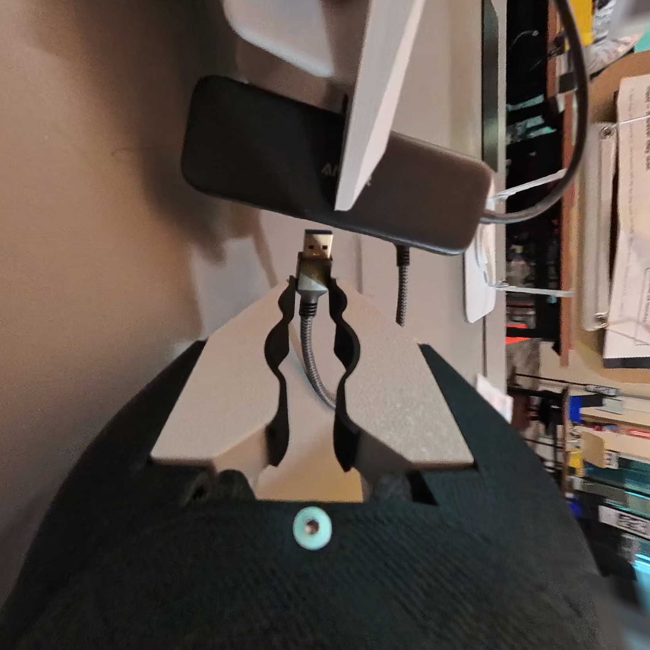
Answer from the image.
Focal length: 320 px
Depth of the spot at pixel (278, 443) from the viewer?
Maybe 7.8 cm.

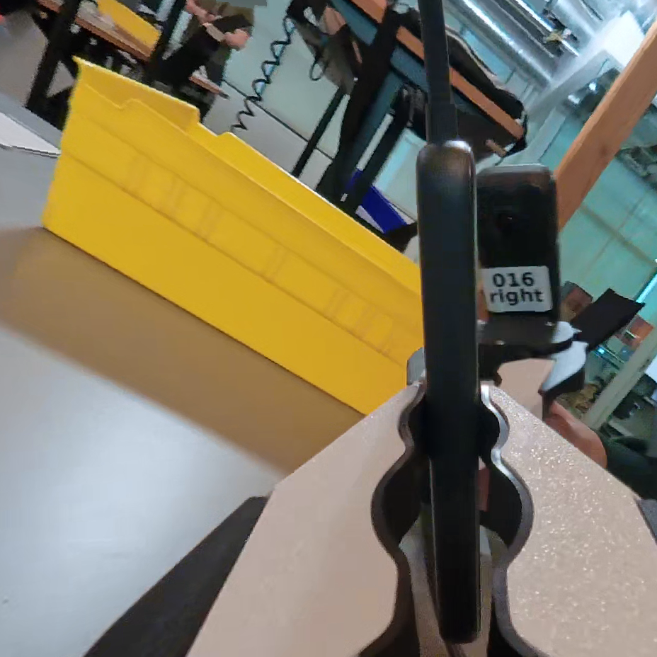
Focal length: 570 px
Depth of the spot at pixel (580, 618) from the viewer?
Maybe 6.2 cm.

